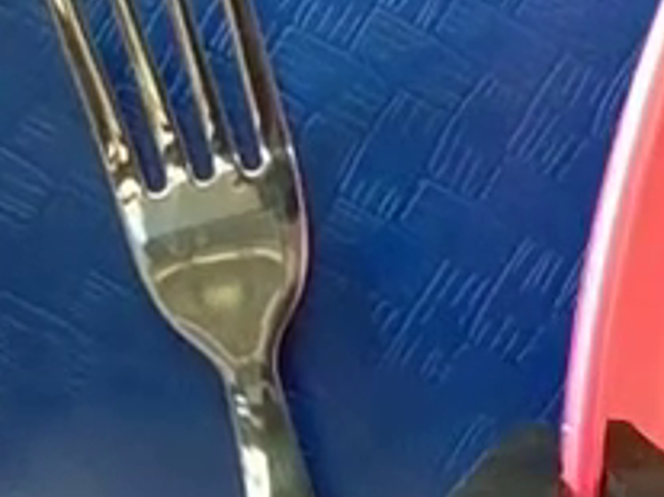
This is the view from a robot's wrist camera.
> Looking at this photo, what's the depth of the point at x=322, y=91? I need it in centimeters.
Roughly 14 centimetres
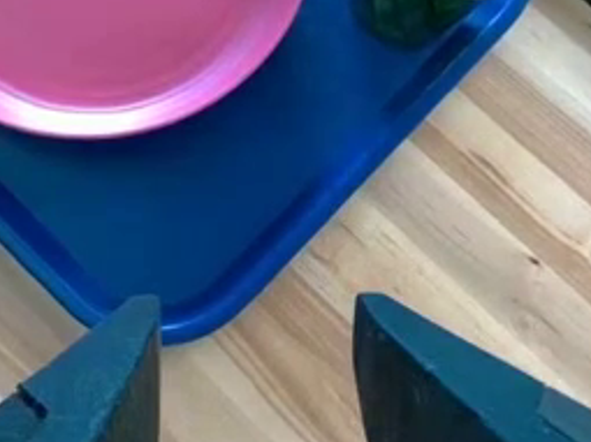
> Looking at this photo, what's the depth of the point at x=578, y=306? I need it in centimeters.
Roughly 45 centimetres
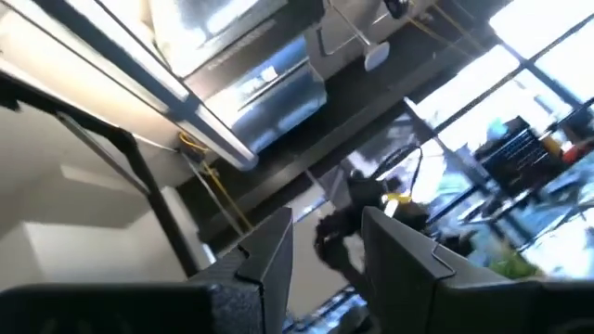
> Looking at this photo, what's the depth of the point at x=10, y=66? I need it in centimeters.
Roughly 167 centimetres
